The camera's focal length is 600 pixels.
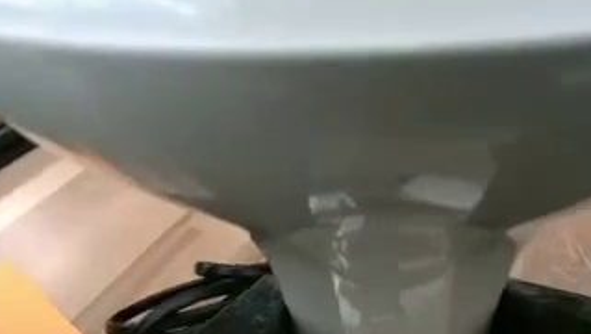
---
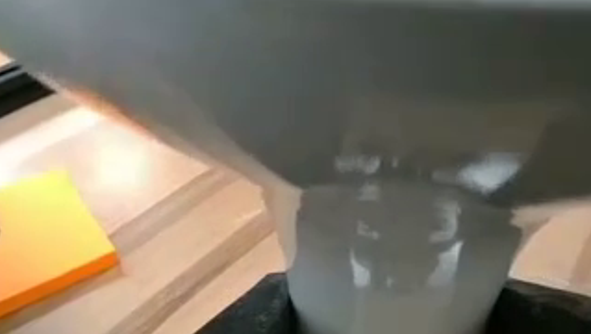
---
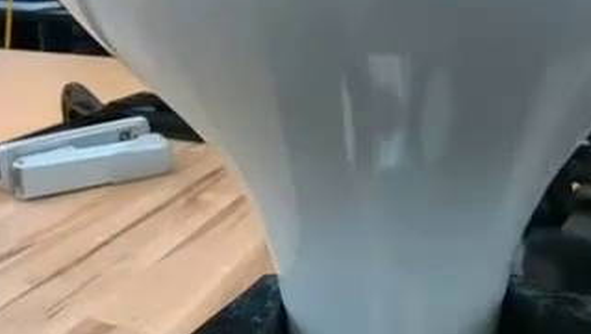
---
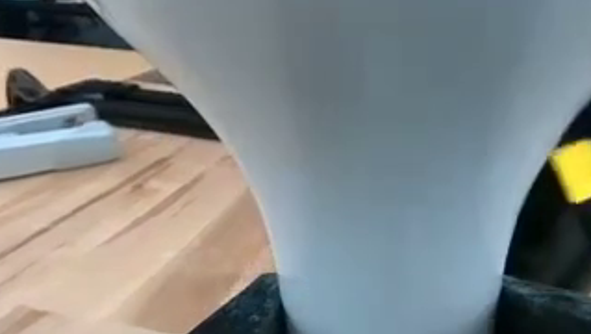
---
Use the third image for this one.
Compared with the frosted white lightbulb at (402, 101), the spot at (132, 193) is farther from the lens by 381 mm.
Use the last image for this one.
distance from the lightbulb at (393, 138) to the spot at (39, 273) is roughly 292 mm
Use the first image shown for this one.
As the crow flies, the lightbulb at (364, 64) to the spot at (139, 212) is 290 mm.
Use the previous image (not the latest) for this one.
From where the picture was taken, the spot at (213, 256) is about 350 mm away.
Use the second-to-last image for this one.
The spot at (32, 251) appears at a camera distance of 352 mm.
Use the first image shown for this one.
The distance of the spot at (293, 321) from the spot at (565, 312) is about 38 mm.
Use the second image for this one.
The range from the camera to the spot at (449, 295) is 77 mm.
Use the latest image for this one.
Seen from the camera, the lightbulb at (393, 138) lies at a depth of 63 mm.
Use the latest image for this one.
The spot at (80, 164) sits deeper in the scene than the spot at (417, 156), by 394 mm.
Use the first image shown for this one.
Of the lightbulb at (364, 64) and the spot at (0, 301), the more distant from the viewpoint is the spot at (0, 301).
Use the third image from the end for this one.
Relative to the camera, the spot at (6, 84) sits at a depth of 348 mm.
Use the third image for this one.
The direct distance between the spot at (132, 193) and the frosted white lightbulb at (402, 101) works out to 403 mm.
